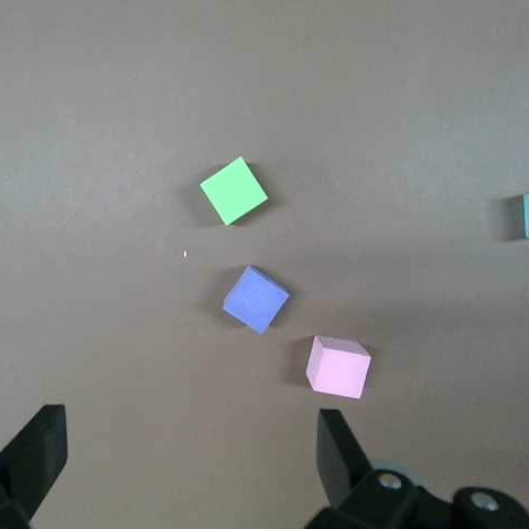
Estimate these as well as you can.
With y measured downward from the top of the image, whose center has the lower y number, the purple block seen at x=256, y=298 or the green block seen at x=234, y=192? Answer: The green block.
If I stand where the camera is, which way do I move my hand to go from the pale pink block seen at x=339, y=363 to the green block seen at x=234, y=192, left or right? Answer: Left.
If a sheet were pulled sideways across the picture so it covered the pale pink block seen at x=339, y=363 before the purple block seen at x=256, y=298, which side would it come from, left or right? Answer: Right.
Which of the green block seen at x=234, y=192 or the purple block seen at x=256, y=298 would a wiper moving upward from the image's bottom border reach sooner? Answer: The purple block.
